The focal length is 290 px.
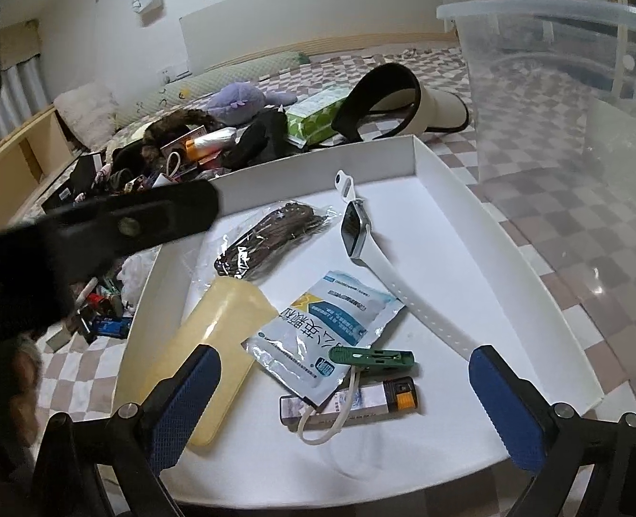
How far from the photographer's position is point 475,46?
176 millimetres

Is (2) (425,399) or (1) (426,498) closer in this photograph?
(1) (426,498)

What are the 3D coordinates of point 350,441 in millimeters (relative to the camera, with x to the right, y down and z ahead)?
(16, 103, 143)

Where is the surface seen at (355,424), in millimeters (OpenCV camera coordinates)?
(20, 95, 149)

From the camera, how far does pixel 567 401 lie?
103 mm

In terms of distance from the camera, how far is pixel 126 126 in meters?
1.016

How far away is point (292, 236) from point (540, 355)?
22.0cm

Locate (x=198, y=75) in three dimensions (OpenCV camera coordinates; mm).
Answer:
(-536, -786, 1027)

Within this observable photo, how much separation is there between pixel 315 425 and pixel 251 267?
141mm

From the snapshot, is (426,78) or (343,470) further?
(426,78)

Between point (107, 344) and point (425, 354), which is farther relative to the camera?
point (107, 344)

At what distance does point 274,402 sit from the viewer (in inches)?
6.68

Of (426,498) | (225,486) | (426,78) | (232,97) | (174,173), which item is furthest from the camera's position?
(426,78)

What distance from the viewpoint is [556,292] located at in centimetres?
17.1

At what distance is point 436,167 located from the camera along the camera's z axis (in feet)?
0.842

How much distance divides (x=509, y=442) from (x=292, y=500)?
12.4 centimetres

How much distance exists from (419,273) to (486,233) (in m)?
0.061

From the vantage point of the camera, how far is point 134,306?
23.6 cm

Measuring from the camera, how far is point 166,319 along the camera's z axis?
220 mm

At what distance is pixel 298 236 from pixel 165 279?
0.128 metres

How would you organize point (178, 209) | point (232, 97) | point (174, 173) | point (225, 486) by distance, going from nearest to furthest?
point (178, 209) → point (225, 486) → point (174, 173) → point (232, 97)

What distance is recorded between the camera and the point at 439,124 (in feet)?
1.250
